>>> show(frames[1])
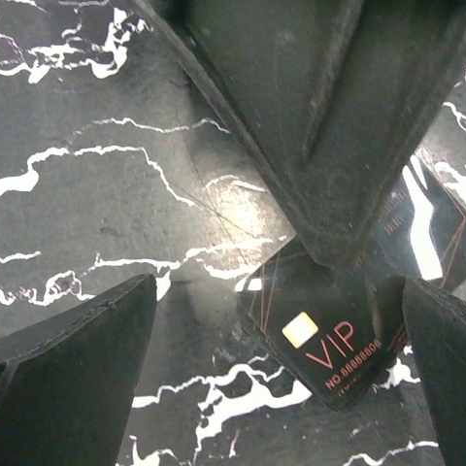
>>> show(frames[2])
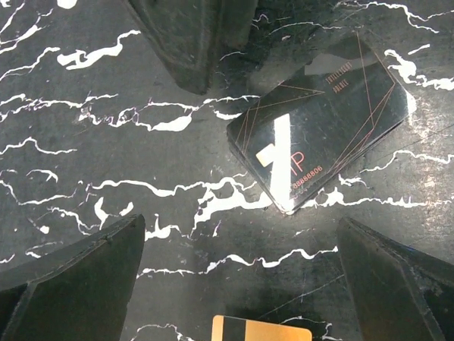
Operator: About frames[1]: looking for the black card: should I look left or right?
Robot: right
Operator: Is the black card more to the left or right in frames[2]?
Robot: right
